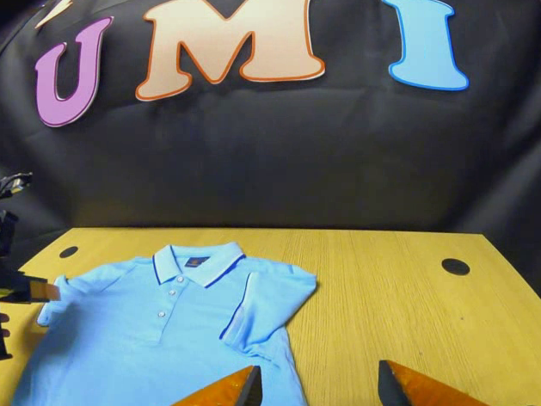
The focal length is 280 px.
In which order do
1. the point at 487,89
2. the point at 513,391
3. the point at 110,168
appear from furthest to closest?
the point at 110,168
the point at 487,89
the point at 513,391

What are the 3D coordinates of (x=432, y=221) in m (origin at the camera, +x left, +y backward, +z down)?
(-0.357, -0.537, 0.035)

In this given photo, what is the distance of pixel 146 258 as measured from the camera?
1.536ft

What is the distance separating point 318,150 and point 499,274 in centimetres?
42.7

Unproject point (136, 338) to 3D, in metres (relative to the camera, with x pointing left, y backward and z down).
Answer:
(0.187, -0.291, 0.187)

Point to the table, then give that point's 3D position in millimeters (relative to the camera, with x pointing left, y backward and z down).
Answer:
[451, 339], at (-224, -247, 187)

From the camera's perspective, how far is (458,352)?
8.86 inches

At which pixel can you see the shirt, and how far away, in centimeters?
(150, 347), 27.6 centimeters

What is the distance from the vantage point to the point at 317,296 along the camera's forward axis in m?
0.36

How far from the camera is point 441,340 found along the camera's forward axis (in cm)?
25.0

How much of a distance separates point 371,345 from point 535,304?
31.7 cm

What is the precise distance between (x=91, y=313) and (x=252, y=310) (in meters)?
0.27

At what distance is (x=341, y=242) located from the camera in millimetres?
501

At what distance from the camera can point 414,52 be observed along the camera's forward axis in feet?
1.29

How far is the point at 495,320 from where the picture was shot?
0.843 feet

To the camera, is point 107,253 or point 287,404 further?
point 107,253

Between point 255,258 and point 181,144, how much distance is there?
0.29 metres

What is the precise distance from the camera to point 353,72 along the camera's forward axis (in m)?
0.43

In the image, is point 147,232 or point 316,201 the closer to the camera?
point 316,201
